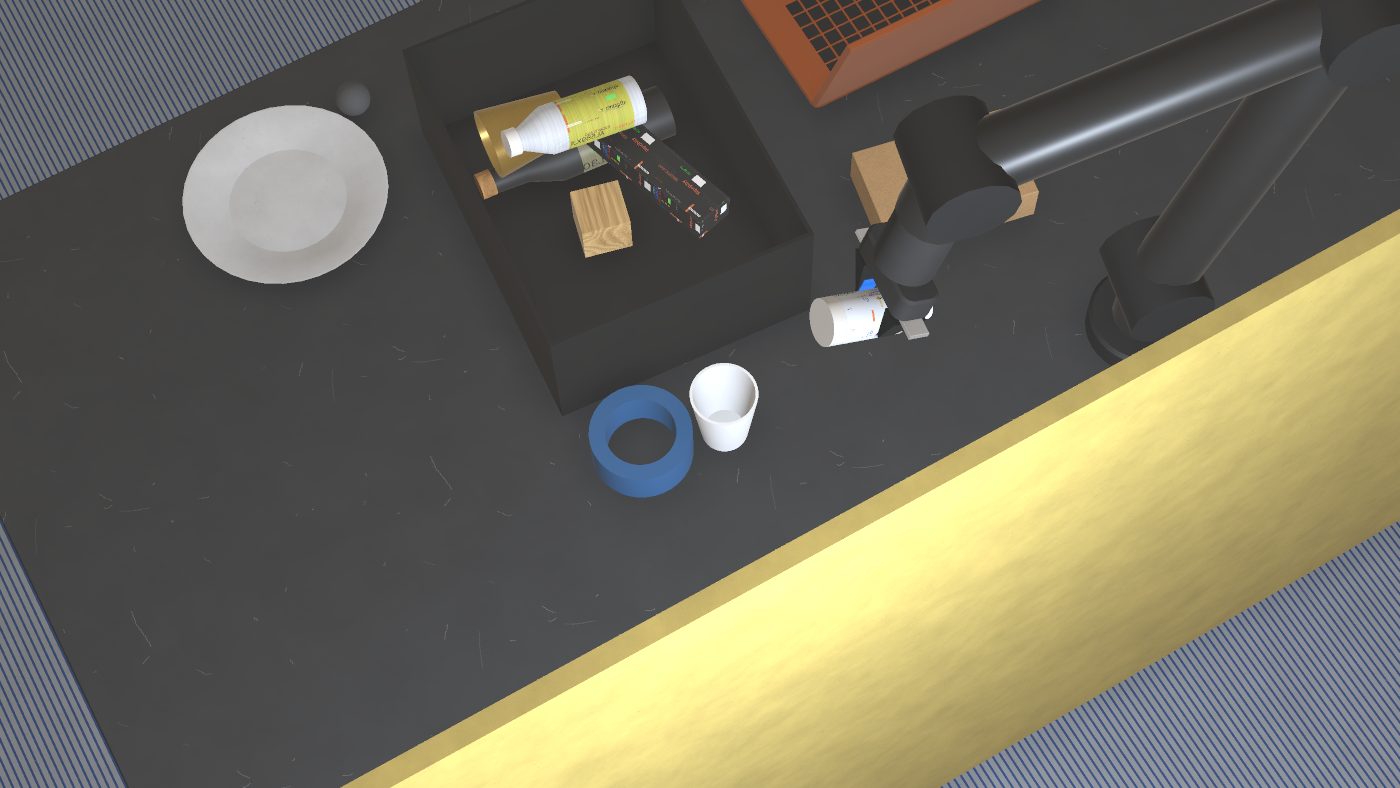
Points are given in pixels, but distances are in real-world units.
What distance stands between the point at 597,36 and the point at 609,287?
302 mm

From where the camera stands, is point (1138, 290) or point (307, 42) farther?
point (307, 42)

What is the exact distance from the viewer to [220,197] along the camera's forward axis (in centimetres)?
255.2

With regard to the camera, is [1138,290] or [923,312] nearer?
[923,312]

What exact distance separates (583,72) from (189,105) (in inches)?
40.06

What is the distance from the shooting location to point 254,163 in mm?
2574

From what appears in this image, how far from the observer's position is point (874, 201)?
8.148ft

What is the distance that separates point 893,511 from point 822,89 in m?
0.793

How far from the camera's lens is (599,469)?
2382 mm

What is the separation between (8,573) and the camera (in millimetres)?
3090

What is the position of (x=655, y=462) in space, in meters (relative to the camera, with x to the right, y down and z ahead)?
(-0.047, 0.072, 2.358)

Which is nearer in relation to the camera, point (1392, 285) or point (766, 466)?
point (1392, 285)

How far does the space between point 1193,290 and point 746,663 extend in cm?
65.5

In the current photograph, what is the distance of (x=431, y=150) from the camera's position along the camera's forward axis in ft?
8.462

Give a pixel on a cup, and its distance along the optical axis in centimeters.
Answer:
[724, 404], 242.1 centimeters

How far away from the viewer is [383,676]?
2.314m

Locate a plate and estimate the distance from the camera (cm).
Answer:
(285,194), 255.6 cm

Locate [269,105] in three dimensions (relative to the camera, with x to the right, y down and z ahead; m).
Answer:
(-0.501, -0.336, 2.612)

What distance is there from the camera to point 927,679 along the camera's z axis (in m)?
2.418
